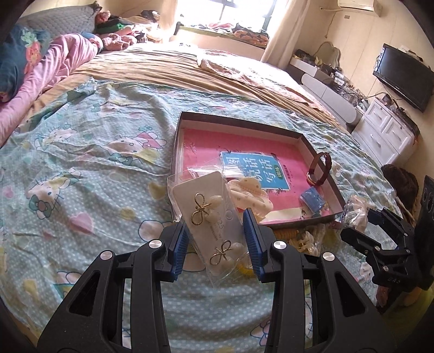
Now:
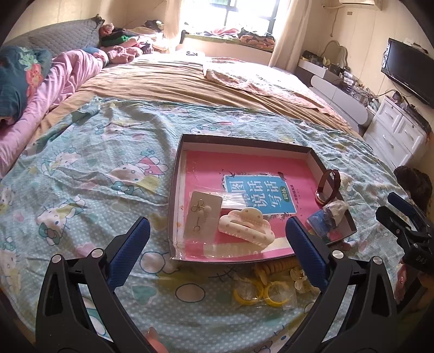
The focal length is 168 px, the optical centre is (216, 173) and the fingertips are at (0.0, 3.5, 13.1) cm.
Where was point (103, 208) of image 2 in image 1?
[99, 178]
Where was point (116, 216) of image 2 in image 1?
[114, 185]
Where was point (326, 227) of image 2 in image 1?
[319, 203]
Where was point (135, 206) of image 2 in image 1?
[133, 175]
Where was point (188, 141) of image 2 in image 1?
[186, 119]
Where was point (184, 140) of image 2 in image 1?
[183, 118]
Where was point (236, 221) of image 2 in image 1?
[236, 190]
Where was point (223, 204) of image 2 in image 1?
[222, 175]
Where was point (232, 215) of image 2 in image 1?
[231, 184]
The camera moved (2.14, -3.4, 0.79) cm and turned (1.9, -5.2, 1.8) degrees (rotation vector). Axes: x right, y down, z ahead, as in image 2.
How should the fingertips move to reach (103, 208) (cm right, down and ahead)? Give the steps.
Match in image 1: (99, 178)
Lens distortion: too large to triangulate
Depth ~ 20.5 cm
Right of the camera ~ -17.1 cm
Down from the camera ~ 5.3 cm
Offset = (right, down, depth) - fingertips = (-17.1, 5.3, 20.5) - (0.0, 3.5, 13.1) = (-17.1, 1.8, 7.4) cm
If I closed now, would that point be between the fingertips? no
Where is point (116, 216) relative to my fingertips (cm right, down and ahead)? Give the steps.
Match in image 1: (114, 185)
Lens distortion: too large to triangulate
Depth ~ 20.4 cm
Right of the camera ~ -14.4 cm
Down from the camera ~ 6.1 cm
Offset = (right, down, depth) - fingertips = (-14.4, 6.1, 20.4) - (0.0, 3.5, 13.1) = (-14.4, 2.6, 7.3) cm
If I closed now, would that point be between the fingertips? no
